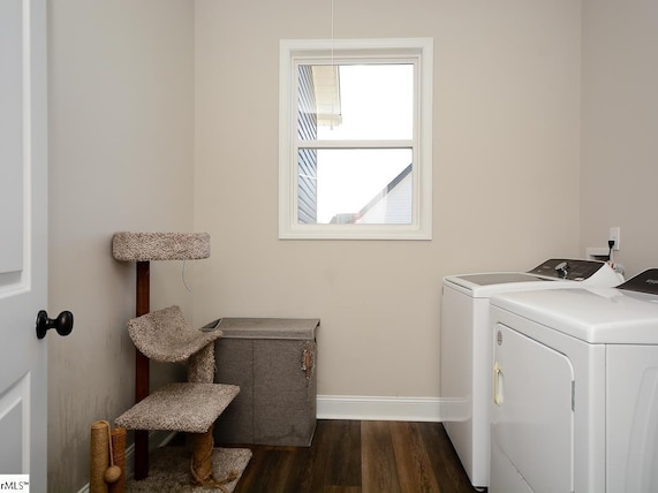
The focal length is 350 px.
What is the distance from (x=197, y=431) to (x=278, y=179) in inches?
54.6

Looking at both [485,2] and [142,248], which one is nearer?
[142,248]

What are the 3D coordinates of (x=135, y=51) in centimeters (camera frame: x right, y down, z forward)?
(-86, -87, 161)

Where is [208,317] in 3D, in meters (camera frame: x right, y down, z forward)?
(-0.74, 0.43, 2.19)

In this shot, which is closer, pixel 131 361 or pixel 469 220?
pixel 131 361

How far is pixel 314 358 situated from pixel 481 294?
3.10 ft

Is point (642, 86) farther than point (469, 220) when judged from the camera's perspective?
No

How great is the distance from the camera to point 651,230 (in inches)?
59.0

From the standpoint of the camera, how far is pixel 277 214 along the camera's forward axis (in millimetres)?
2153

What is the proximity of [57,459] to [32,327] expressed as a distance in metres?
0.74

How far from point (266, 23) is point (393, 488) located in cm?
254

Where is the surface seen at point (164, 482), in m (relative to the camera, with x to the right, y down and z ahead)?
(-0.70, 1.00, 1.53)

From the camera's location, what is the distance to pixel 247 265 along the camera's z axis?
2.17 meters

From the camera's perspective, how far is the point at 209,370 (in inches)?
65.1

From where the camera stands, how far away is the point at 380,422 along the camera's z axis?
2.07 m

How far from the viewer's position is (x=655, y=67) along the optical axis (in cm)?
147

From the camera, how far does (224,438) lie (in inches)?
72.5

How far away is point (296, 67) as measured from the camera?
2.25 metres

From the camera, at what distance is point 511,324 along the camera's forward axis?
1202mm

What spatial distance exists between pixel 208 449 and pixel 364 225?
1.42 meters

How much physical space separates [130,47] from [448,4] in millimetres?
1735
